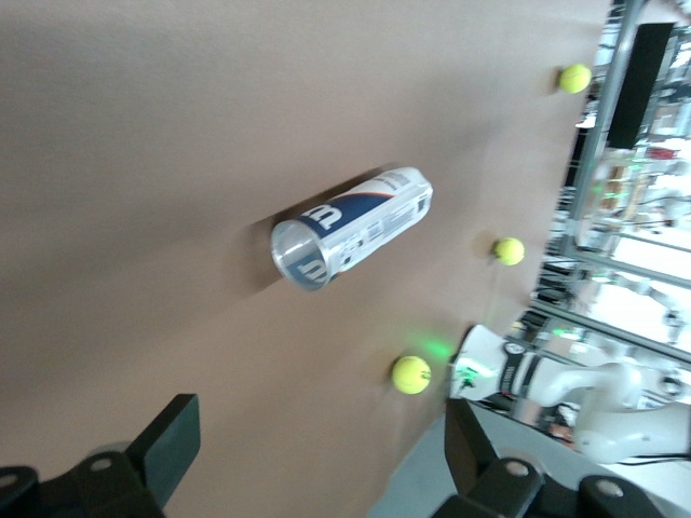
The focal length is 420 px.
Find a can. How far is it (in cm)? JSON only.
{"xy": [317, 245], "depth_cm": 39.6}
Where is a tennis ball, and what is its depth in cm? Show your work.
Position in the image: (411, 375)
Edges: (392, 375), (430, 375)
Apparent span = 430 - 392 = 38 px
Physical span ≈ 6.7 cm
Depth = focal length · physical span / apparent span = 420 · 6.7 / 38 = 74.1 cm
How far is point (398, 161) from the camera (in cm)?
57.3
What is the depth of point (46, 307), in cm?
27.9
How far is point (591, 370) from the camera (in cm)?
96.8
